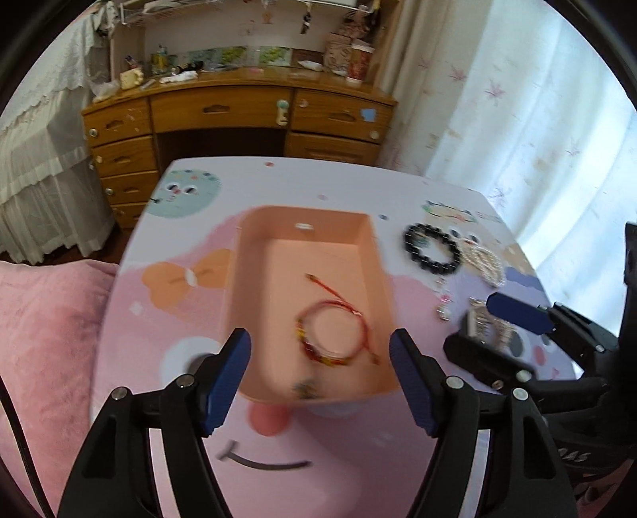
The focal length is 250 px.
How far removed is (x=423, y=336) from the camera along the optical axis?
229 millimetres

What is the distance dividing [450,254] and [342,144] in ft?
2.122

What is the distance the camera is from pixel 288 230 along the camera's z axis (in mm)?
261

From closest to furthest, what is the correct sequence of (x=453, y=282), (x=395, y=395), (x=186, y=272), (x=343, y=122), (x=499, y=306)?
(x=499, y=306) < (x=395, y=395) < (x=186, y=272) < (x=453, y=282) < (x=343, y=122)

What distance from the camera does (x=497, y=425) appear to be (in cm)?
5.4

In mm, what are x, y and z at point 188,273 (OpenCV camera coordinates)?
(-132, 4, 227)

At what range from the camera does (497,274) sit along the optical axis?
1.022 ft

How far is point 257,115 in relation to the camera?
667 mm

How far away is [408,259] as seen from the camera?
291mm

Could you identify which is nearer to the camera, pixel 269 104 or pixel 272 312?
pixel 272 312

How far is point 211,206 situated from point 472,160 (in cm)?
58.7

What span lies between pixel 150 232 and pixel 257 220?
0.145m

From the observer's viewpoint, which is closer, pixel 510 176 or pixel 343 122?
pixel 510 176

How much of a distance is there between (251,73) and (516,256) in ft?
3.081

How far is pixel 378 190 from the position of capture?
14.79 inches

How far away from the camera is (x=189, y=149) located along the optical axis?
2.681 feet

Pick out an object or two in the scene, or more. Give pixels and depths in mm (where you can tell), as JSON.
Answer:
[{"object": "silver chain", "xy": [481, 323]}, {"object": "peach-coloured tray", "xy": [247, 255]}, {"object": "pink blanket", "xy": [47, 319]}, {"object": "cartoon-printed table", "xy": [278, 179], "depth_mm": 345}, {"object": "red string bracelet", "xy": [334, 334]}]

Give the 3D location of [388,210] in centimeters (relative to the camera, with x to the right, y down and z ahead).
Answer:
(10.6, -8.9, 34.7)
